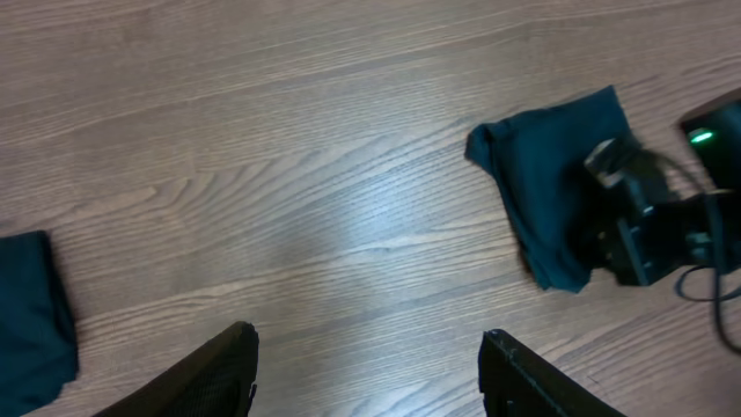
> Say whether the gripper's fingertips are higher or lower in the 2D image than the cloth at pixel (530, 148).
Lower
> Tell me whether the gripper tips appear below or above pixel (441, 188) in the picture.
Below
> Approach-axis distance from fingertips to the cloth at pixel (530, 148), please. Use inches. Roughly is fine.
Around 14 in
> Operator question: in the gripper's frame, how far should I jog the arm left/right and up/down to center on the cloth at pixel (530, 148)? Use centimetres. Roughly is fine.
Right 18 cm, down 5 cm
